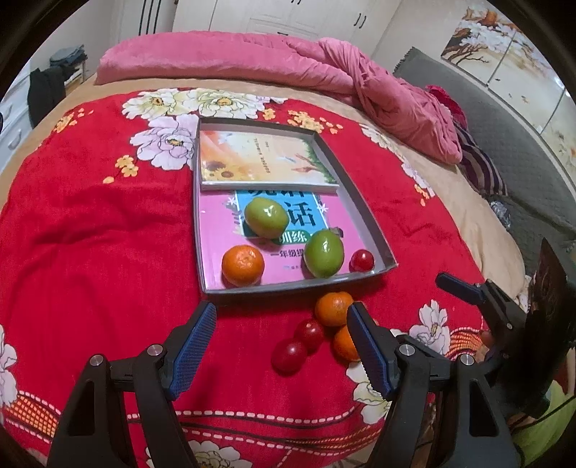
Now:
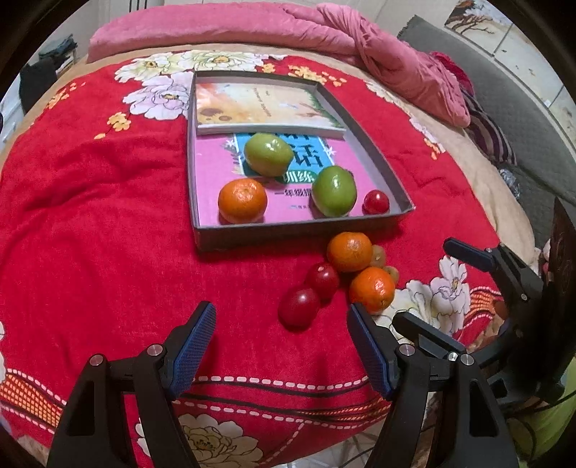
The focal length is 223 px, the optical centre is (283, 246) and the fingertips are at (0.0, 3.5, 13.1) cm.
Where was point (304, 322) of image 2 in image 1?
[293, 369]
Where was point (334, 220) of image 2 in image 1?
[323, 283]
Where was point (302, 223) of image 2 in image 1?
[294, 286]
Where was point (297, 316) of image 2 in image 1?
[287, 364]
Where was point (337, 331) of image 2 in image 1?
[322, 374]
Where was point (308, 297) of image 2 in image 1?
[297, 349]
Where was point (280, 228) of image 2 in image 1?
[276, 292]
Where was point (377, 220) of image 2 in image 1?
[361, 279]
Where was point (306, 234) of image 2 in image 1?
[297, 295]
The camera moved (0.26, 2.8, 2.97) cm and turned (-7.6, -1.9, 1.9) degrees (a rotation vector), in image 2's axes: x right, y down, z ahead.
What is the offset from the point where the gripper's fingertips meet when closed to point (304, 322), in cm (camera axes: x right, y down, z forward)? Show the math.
Same point in image 1: (293, 369)
Lens distortion: too large to triangulate
Estimated depth ≈ 16.0 cm
Right of the camera ≈ 1.6 cm
Down from the camera ≈ 5.8 cm
From the fingertips = (right, down, depth) − fingertips = (1.6, 5.8, 16.0) − (0.0, 3.5, 13.1) = (1.6, 2.3, 2.9) cm
Between the fingers? no
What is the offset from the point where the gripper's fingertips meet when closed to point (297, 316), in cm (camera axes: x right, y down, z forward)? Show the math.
Same point in image 1: (287, 364)
Lens distortion: too large to triangulate
Estimated depth ≈ 15.7 cm
Right of the camera ≈ 1.0 cm
Down from the camera ≈ 5.1 cm
From the fingertips = (right, down, depth) − fingertips = (1.0, 5.1, 15.7) − (0.0, 3.5, 13.1) = (1.0, 1.6, 2.6) cm
Between the fingers? no
